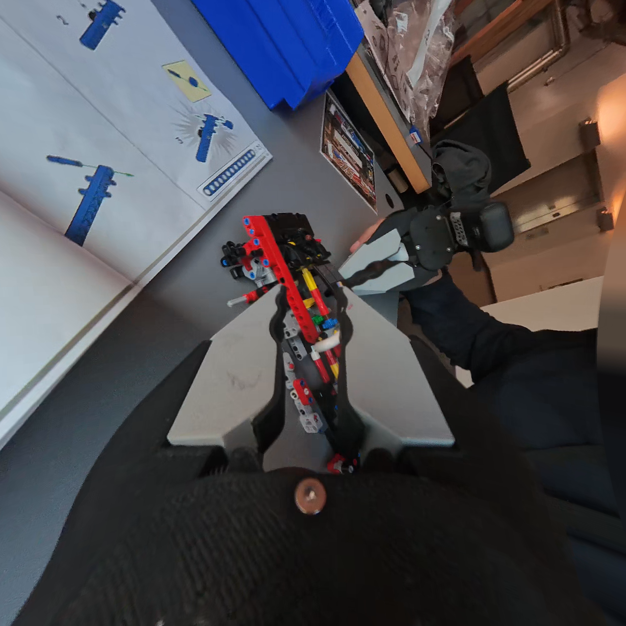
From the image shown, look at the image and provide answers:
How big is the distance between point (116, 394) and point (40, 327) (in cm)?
5.5

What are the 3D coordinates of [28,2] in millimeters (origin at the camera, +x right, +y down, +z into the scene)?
(-176, -192, 162)

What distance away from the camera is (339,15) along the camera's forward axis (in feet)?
1.277

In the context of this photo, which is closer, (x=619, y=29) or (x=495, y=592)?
(x=495, y=592)

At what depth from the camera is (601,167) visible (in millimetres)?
4435

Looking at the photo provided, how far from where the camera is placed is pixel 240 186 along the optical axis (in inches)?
9.89

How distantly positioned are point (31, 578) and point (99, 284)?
122 mm

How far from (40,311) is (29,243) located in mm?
31

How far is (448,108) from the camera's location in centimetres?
271.0

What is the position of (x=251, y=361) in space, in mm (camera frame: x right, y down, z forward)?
(-20, 16, 85)

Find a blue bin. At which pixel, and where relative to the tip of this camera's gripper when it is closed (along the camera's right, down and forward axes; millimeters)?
(288,51), offset (-27, -266, 130)

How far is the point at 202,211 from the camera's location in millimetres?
210

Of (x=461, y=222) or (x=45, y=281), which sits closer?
(x=45, y=281)

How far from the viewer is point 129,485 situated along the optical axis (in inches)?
2.15

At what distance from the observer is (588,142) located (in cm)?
432.0

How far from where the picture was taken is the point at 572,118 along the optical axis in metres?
4.261

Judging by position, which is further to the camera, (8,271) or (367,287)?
(367,287)

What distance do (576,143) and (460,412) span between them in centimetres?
682.1
